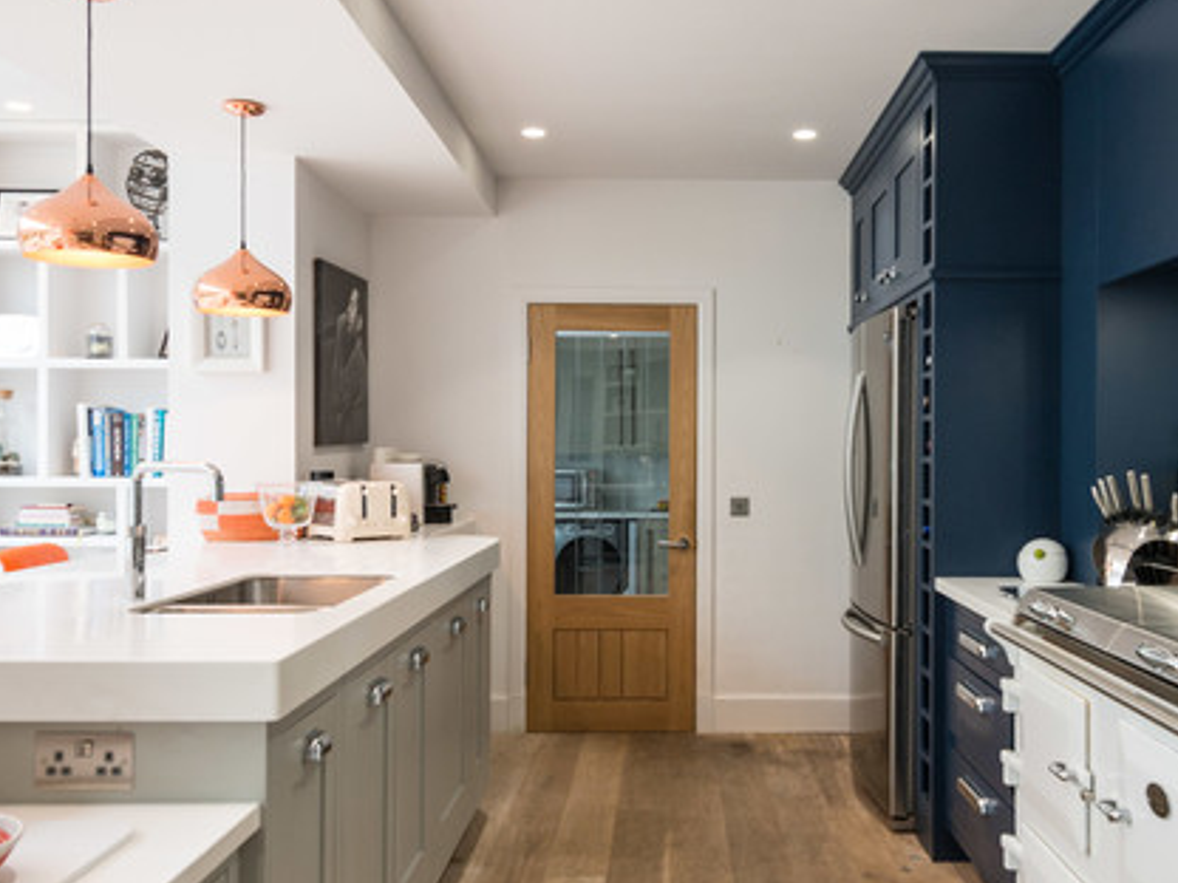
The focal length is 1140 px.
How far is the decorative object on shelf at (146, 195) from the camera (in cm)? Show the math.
Endpoints: (156, 147), (156, 232)
Real span ≈ 36.0 cm
Span in the image = 232 − 147 = 85 px
Depth = focal length × real span / span in the image = 1140 × 36.0 / 85 = 482.8 cm
